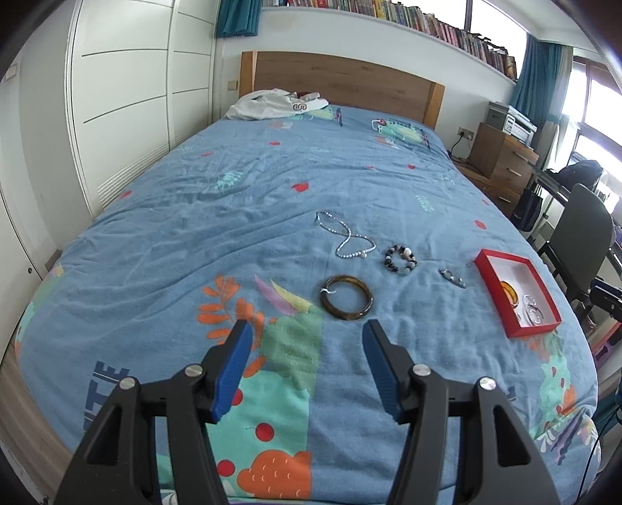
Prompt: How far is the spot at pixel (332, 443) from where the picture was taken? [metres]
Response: 0.195 m

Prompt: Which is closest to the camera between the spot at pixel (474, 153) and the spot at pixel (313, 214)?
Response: the spot at pixel (313, 214)

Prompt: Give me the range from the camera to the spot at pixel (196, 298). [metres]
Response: 0.308 m

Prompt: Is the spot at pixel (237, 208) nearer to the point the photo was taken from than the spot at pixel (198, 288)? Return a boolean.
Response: false

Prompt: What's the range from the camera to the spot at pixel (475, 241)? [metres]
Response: 0.499 m

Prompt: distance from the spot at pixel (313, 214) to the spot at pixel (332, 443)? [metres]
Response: 0.393 m

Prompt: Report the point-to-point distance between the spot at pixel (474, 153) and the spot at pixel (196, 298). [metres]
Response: 2.301 m

